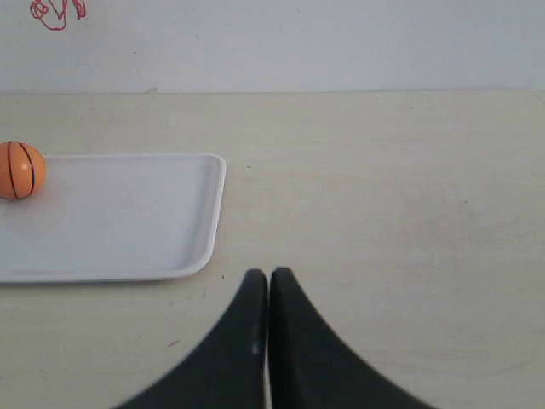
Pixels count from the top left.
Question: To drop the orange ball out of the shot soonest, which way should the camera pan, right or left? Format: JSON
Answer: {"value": "right"}

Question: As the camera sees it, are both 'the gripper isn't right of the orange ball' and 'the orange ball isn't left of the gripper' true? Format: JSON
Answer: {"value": "no"}

